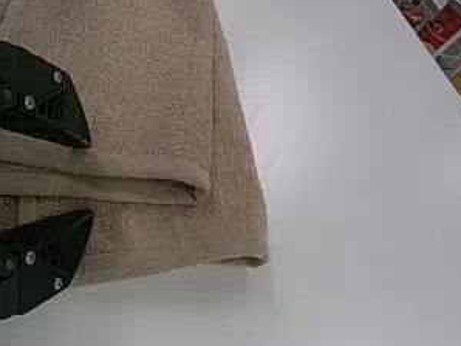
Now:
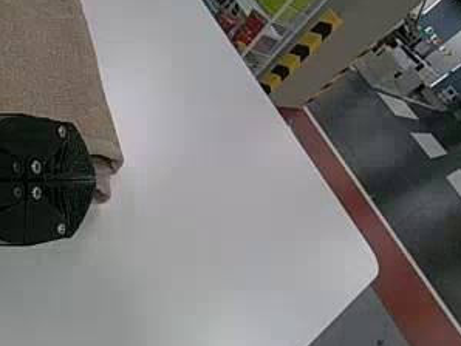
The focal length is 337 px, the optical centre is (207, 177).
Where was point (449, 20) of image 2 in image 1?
out of view
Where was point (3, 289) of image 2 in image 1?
out of view
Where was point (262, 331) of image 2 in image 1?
out of view
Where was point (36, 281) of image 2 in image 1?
out of view
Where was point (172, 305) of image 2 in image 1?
out of view
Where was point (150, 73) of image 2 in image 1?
[339, 152]
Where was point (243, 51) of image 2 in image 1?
[430, 56]
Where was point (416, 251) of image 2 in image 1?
out of view
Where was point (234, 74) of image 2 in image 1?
[456, 133]
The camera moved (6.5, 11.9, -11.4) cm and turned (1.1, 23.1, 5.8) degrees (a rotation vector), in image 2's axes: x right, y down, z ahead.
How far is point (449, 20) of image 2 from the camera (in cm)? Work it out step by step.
Match in image 1: out of view, so can't triangulate
Estimated depth ~ 875.7 cm
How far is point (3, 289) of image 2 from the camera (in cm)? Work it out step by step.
Match in image 1: out of view, so can't triangulate
Estimated depth ~ 21.6 cm
